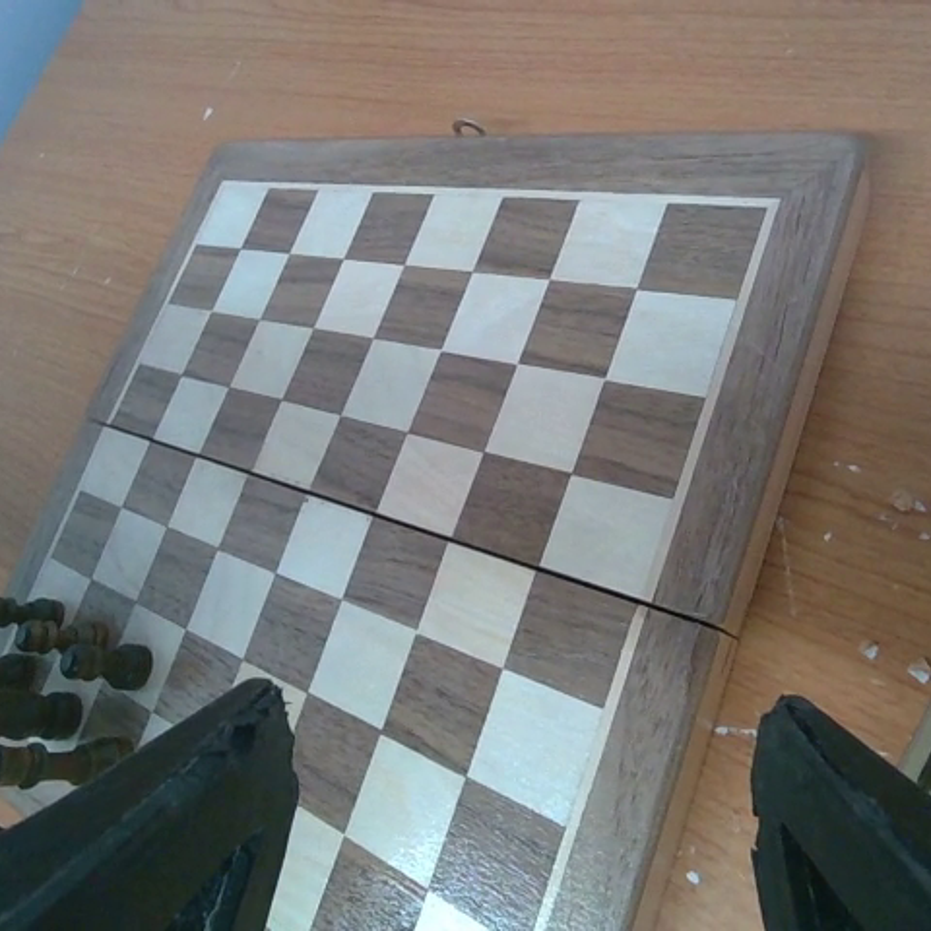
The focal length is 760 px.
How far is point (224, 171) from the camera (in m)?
0.34
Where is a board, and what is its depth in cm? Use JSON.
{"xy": [431, 456], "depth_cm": 24.0}
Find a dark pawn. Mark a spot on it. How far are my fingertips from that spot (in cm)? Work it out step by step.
Where the fingertips would meet: at (530, 720), depth: about 9.6 cm
Dark pawn: at (125, 668), depth: about 25.8 cm
Forward = object depth - fingertip depth = 25.8 - 9.6 = 16.2 cm
Right of the fingertips: about -13.7 cm
Down from the fingertips: about 3.8 cm
Straight-line distance = sqrt(forward^2 + right^2 + down^2) = sqrt(16.2^2 + (-13.7)^2 + 3.8^2) = 21.6 cm
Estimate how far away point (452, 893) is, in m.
0.19
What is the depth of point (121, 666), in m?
0.26
